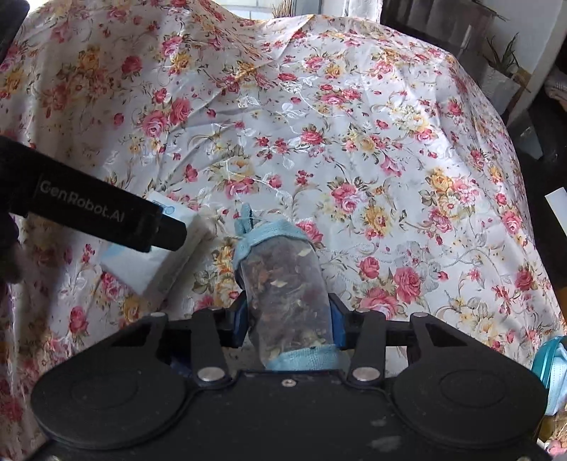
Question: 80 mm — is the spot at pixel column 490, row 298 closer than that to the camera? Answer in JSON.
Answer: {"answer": false}

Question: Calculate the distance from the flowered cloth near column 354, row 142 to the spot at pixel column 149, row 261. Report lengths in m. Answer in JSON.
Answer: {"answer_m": 0.203}

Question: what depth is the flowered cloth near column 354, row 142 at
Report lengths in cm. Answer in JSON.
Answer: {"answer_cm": 23.7}

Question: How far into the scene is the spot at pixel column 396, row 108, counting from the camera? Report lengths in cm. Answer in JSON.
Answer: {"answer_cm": 26.3}

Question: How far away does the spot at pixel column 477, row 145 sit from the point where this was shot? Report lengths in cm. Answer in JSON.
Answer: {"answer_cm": 25.4}

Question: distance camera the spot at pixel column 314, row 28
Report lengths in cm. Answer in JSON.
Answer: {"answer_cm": 31.4}

